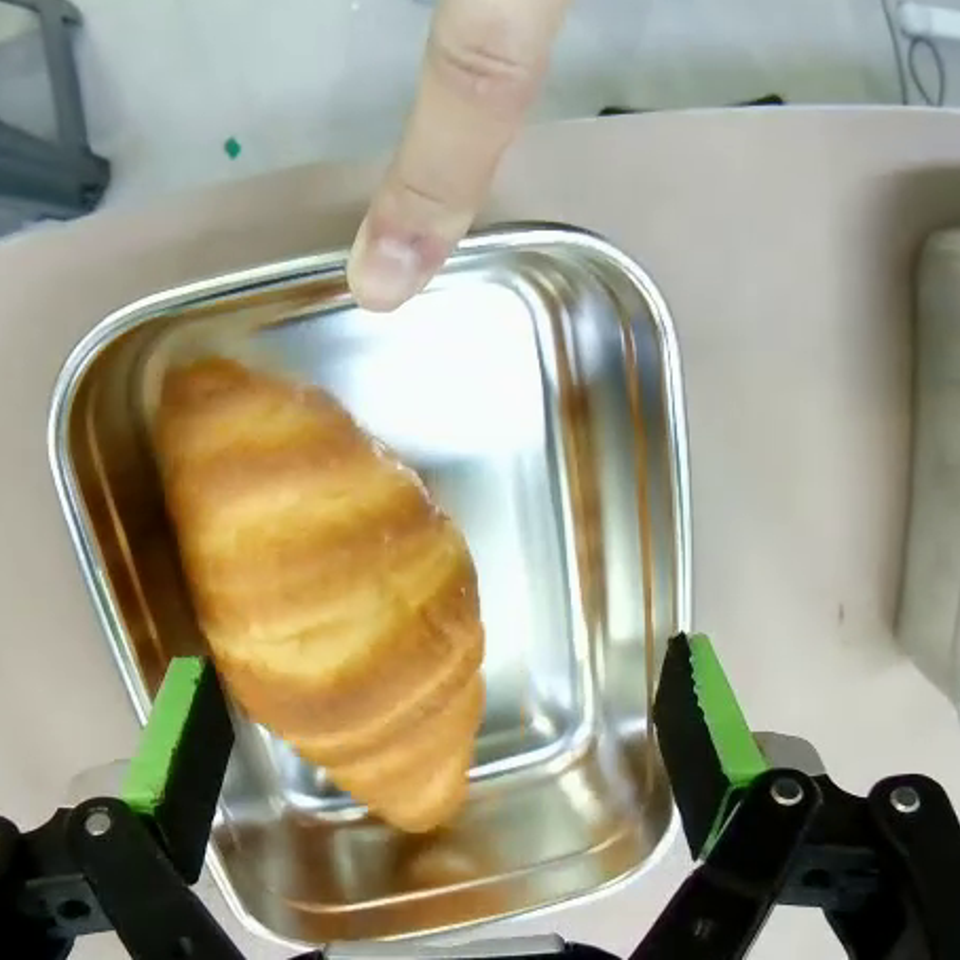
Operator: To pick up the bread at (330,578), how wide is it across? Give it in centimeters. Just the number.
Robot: 6.5
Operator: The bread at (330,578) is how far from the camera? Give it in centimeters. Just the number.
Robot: 16.5
